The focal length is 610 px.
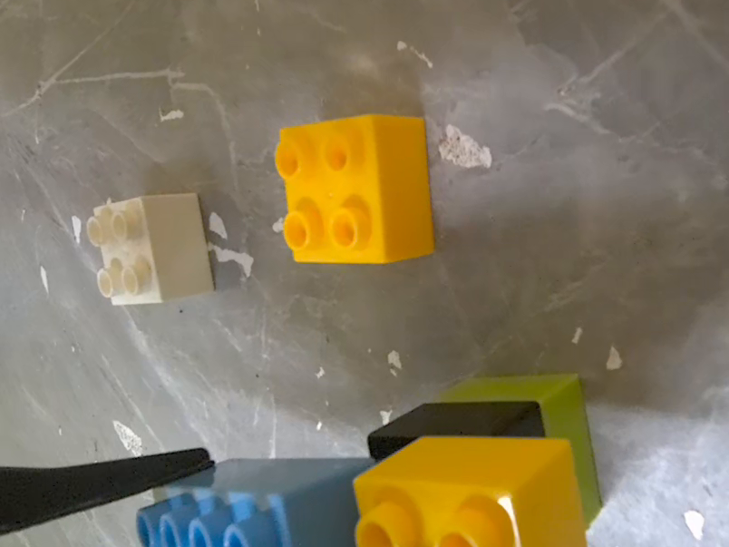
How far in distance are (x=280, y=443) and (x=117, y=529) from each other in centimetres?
14.1

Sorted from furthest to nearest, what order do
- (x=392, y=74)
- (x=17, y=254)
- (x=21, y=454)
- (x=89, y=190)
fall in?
(x=21, y=454), (x=17, y=254), (x=89, y=190), (x=392, y=74)

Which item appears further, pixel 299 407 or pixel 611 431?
pixel 299 407

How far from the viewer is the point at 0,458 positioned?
0.400m

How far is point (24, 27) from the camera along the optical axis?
291mm

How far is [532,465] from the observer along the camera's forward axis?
0.289ft

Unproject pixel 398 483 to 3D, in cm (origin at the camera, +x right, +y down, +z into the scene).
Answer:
(0.6, 3.1, 9.6)

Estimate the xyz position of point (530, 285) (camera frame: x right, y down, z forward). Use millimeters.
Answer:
(40, 3, 141)

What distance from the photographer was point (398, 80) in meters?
0.160

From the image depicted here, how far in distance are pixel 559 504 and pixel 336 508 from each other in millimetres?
39

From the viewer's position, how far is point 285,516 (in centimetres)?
10.3

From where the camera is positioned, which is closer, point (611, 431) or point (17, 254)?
point (611, 431)

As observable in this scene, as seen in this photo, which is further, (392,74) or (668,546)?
(392,74)

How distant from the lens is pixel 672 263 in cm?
11.7

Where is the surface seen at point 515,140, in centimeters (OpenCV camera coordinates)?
(3.6, -2.9, 13.8)

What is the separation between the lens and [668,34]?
0.112m

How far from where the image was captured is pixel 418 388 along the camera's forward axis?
6.68 inches

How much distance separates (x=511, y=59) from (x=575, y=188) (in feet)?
0.103

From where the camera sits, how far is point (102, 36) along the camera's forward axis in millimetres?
252

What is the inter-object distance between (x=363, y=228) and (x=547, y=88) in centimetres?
5.1

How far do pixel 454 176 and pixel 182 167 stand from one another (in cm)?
11.5

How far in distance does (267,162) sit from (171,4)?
0.064 meters

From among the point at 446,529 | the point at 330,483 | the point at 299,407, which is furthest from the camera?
the point at 299,407
